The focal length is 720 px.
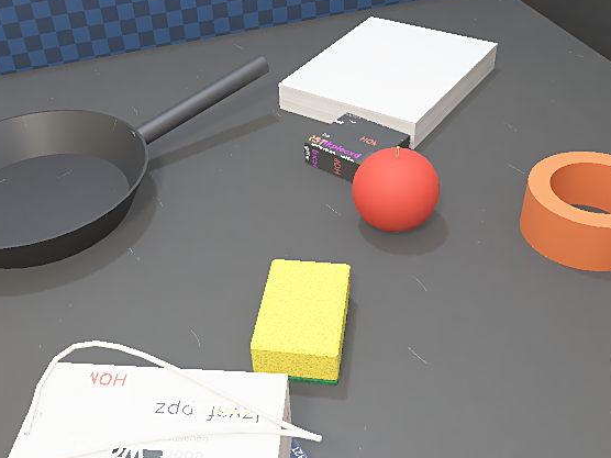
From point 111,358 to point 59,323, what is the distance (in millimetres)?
66

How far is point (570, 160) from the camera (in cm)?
68.1

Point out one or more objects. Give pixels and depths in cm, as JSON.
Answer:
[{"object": "sponge", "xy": [302, 322], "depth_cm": 54.9}, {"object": "pan", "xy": [44, 179], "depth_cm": 76.6}]

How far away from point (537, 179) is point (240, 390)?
0.36m

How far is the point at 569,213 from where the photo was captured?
622mm

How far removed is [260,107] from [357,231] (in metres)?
0.26

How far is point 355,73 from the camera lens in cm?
86.0

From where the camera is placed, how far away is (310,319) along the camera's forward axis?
55.1cm

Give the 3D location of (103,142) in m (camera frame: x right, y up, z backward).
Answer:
(-0.223, 0.096, -0.789)

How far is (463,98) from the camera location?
86.8 cm

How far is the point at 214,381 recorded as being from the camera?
448 millimetres

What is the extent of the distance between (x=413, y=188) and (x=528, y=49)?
1.398ft

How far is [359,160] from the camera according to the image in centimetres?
73.0

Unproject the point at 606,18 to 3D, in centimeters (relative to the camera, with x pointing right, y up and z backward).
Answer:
(39.8, 28.0, -99.5)

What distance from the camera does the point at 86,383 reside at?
1.473 feet
